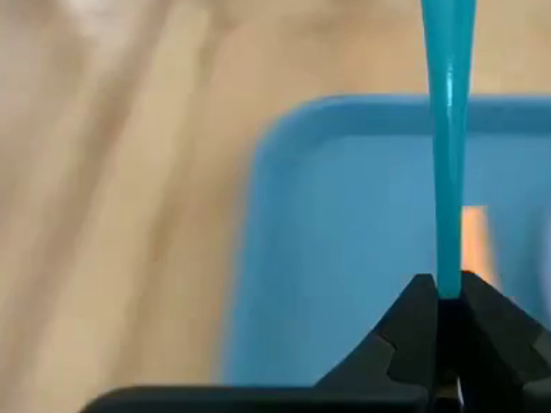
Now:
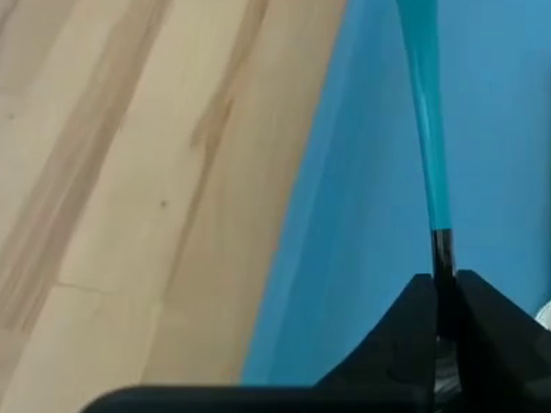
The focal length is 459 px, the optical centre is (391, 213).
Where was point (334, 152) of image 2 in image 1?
[240, 381]
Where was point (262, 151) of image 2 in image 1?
hidden
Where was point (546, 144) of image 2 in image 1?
hidden
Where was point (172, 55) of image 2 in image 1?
[63, 314]
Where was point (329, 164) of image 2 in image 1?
hidden
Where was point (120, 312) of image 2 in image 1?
out of view
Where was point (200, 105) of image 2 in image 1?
[96, 360]
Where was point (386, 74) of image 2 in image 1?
[285, 279]
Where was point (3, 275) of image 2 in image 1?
out of view
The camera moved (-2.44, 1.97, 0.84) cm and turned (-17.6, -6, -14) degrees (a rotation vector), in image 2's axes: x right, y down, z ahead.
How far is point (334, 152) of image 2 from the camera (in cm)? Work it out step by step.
In image 1: (240, 381)
Lens distortion: small
With the camera's turn undone = (240, 381) rotated by (17.6, 6, 14) degrees = (281, 200)
Shift in x = 281 - 334 = -53 px
Pixels from centre = 281 - 391 = -110 px
Depth = (focal length * move right - pixels from centre * move ahead) / shift = (459 * (-2.44) - (-110) * 0.84) / (-53) = (-1119.96 - (-92.4)) / (-53) = -1027.56 / (-53) = 19.4 cm
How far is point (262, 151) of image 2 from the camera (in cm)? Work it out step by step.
In image 1: hidden, so can't triangulate
Estimated depth ~ 20.6 cm
